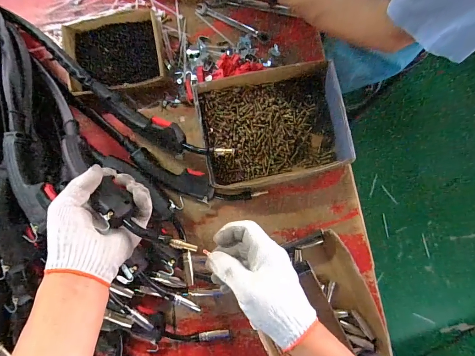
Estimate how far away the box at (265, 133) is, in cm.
54.1
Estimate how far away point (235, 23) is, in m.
0.584
